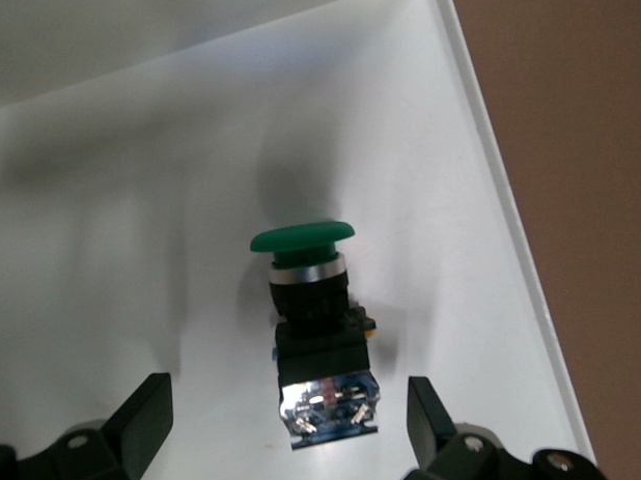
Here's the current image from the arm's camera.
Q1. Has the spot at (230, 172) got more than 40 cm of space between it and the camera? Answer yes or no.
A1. no

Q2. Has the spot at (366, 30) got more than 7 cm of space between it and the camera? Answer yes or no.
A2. yes

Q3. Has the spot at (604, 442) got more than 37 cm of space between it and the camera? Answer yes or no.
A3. no

